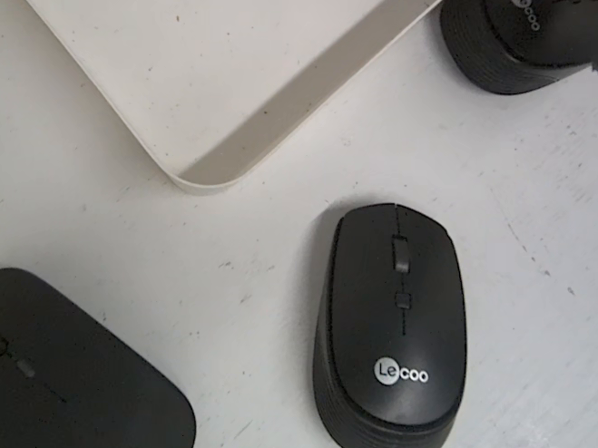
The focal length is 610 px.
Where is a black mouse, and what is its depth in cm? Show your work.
Pixel: (390, 327)
Edges: (317, 325), (466, 343)
Size in the image = √((466 − 317)² + (343 − 325)²) = 150 px
Physical size ≈ 5.9 cm
Distance = focal length × physical size ÷ size in the image = 610 × 5.9 ÷ 150 = 24.0 cm
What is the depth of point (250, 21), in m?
0.313
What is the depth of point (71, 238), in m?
0.277
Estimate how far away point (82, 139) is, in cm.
29.1
